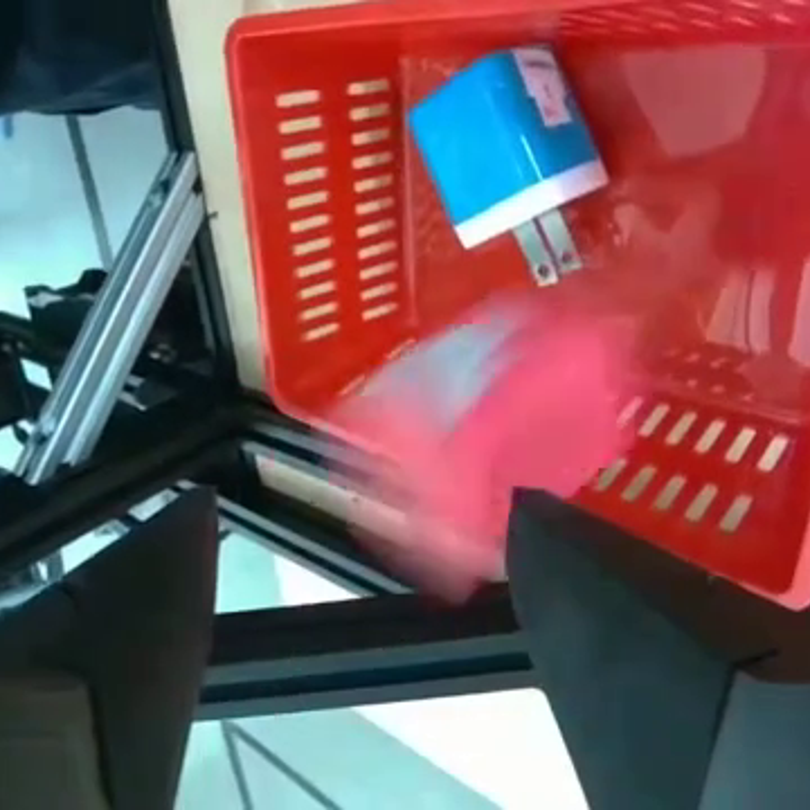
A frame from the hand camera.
the red basket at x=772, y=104 distance from fingertips - 13.2 cm
